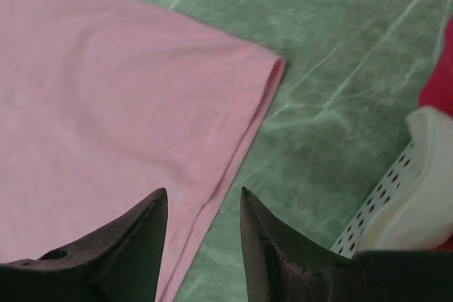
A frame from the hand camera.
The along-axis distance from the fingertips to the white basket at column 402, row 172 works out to three centimetres.
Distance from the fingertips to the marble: fourteen centimetres.
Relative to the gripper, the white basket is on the right.
